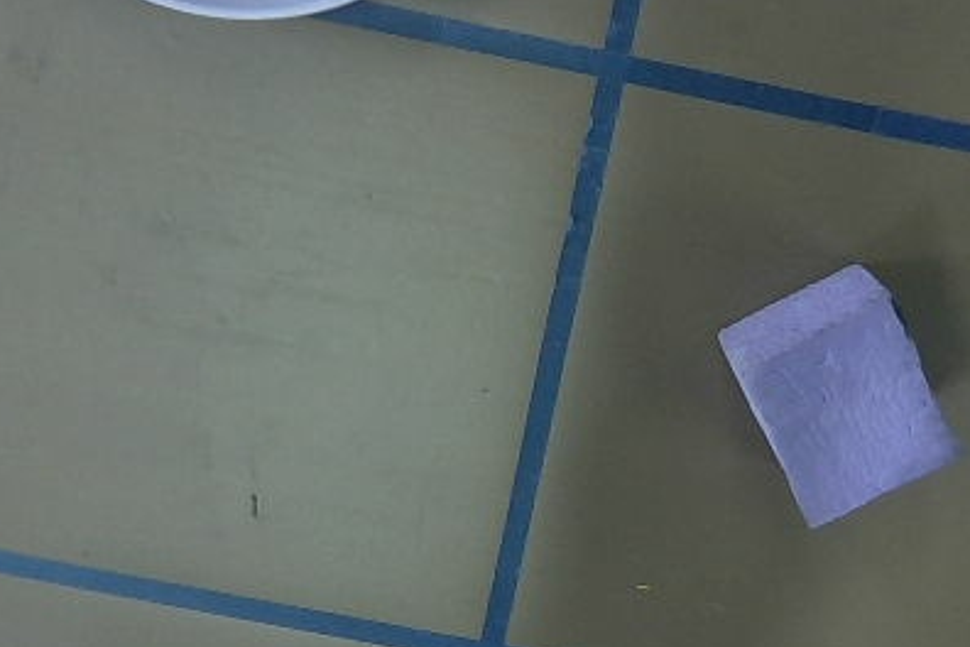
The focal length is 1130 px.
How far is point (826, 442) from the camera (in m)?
0.379
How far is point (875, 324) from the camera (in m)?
0.369
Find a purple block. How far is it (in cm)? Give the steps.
Location: (824, 363)
Edge pixels: (793, 294), (888, 490)
Apparent span = sqrt((888 - 793)^2 + (490 - 294)^2) = 218 px
True span ≈ 7.8 cm
Depth = focal length * true span / apparent span = 1130 * 7.8 / 218 = 40.4 cm
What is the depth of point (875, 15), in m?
0.406
